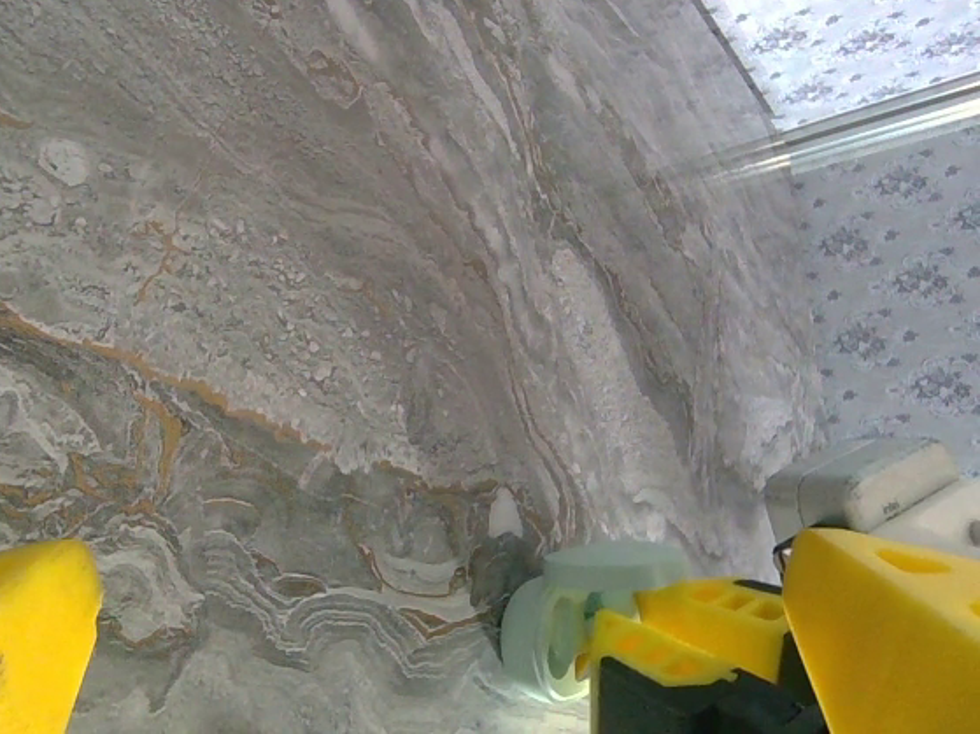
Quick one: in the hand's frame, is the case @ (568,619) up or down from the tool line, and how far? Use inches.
down by 4.8 inches
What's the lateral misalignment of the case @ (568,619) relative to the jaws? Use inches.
right by 1.8 inches
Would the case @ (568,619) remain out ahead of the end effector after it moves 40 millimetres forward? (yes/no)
yes
